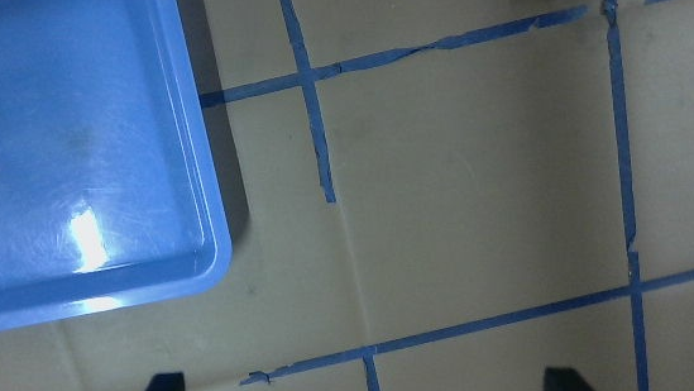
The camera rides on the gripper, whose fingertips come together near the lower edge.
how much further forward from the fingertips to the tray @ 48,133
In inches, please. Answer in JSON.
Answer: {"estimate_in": 11.6}
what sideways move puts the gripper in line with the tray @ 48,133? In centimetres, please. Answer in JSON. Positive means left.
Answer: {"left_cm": 21.8}
